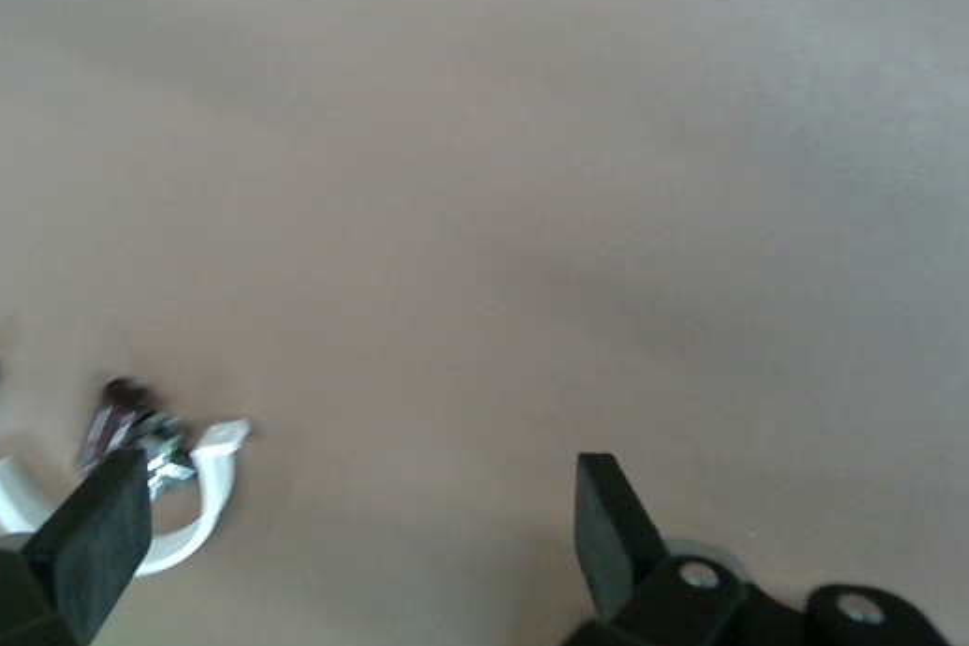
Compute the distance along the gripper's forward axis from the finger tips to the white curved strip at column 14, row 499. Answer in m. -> Roughly 0.300 meters
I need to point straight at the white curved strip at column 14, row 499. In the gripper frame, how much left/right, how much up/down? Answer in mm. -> Left: 252 millimeters, then down: 151 millimeters
